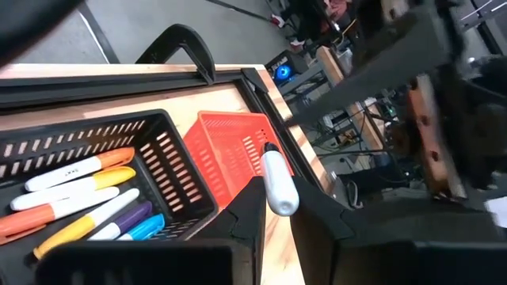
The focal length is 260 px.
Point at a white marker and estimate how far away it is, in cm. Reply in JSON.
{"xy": [276, 184], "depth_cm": 9.0}
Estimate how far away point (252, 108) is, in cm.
48.9
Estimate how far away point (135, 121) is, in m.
0.226
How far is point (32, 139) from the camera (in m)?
0.160
